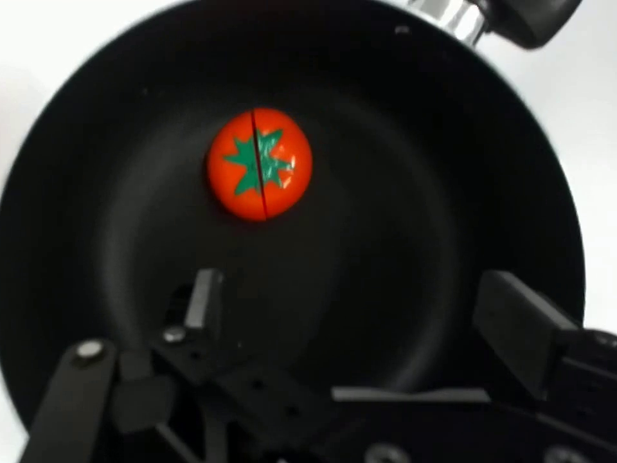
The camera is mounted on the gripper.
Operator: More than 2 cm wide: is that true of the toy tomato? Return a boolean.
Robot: true
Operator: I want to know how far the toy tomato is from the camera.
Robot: 24.9 cm
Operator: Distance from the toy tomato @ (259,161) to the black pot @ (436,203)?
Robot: 10.7 cm
